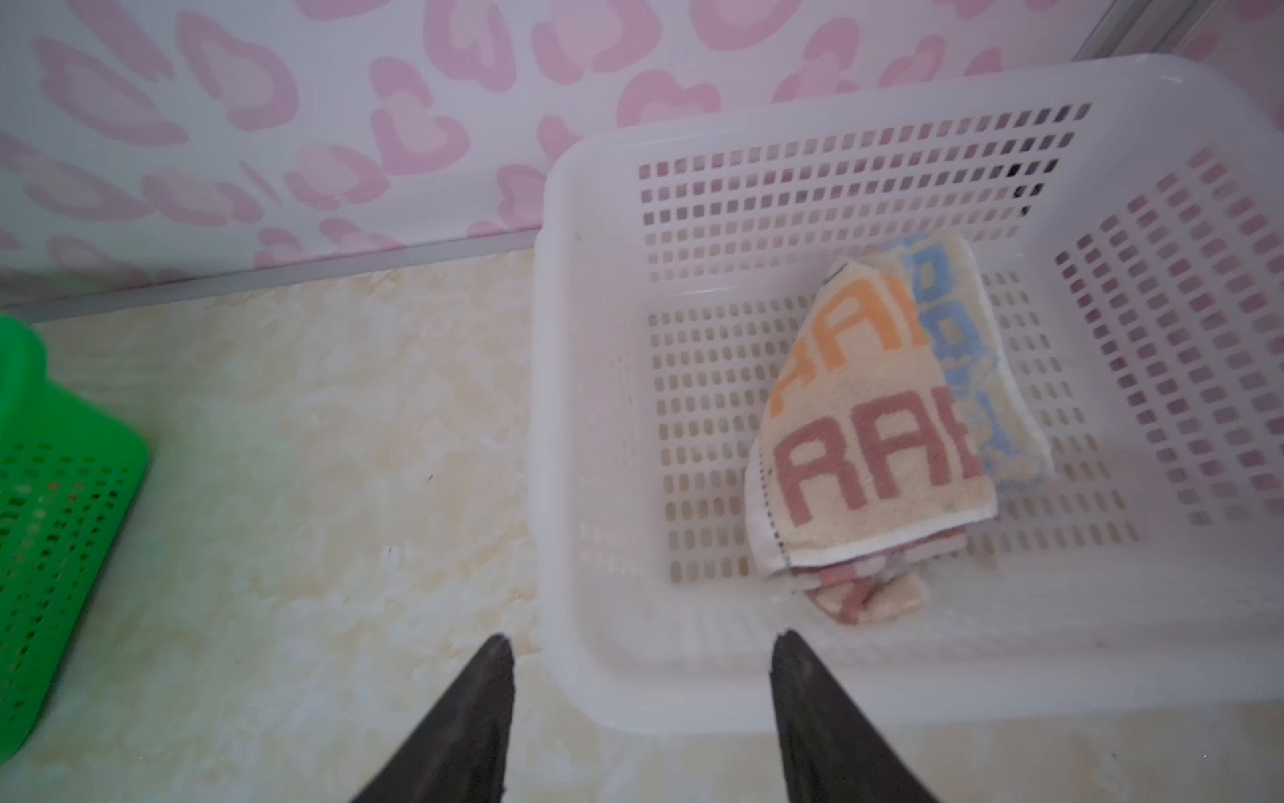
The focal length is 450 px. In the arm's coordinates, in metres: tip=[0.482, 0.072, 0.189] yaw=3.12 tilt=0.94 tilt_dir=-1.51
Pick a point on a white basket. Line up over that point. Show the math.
White basket: pixel (1103, 171)
Going straight down, the gripper lands at: (658, 652)
Error right in the picture ≈ 0.263 m
Error up in the picture ≈ 0.229 m
Picture right, in the arm's axes = (cos(yaw), sin(yaw)) = (cos(3.12), sin(3.12)) = (-1.000, 0.022)
Picture up, in the arm's axes = (-sin(yaw), cos(yaw)) = (-0.022, -1.000)
Move = error right × picture right + error up × picture up = 0.263 × (-1.000, 0.022) + 0.229 × (-0.022, -1.000) = (-0.268, -0.223) m
Goal = tip + move = (0.482, 0.072) + (-0.268, -0.223) = (0.214, -0.151) m
Length of the move = √((-0.268)² + (-0.223)²) = 0.349 m
Lined up already (within 0.02 m)? 0.349 ≥ 0.02, so no
